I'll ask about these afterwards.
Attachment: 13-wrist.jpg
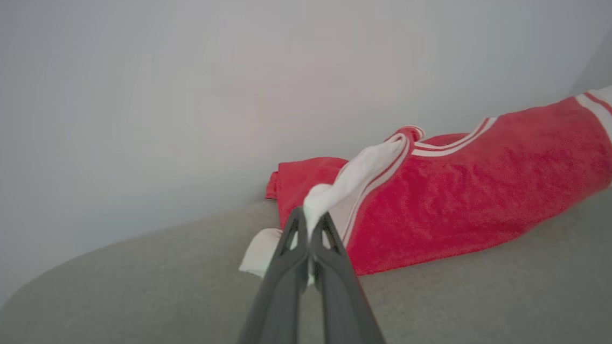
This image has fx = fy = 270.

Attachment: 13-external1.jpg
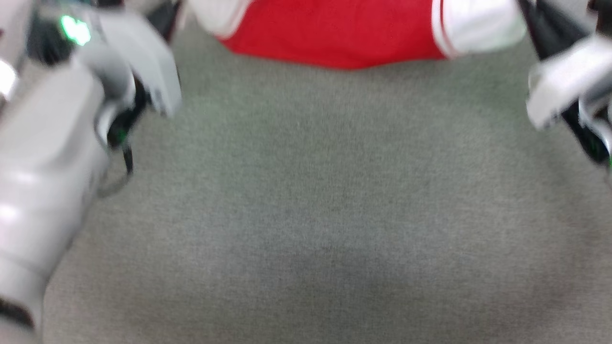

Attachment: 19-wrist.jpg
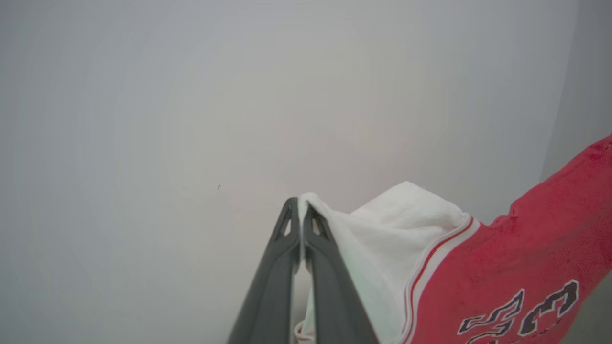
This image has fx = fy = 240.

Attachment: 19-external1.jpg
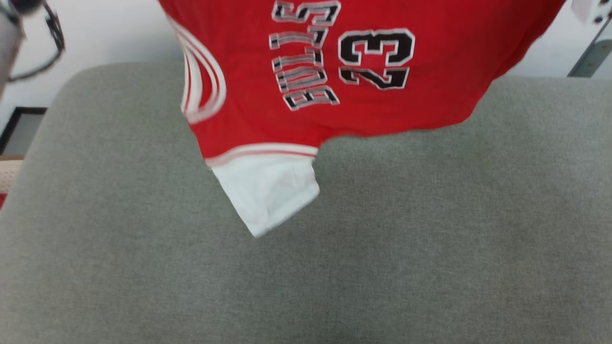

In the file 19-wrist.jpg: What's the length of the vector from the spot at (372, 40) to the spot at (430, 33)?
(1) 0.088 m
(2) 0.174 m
1
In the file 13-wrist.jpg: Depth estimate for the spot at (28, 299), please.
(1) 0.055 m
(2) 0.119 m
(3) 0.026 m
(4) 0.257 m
4
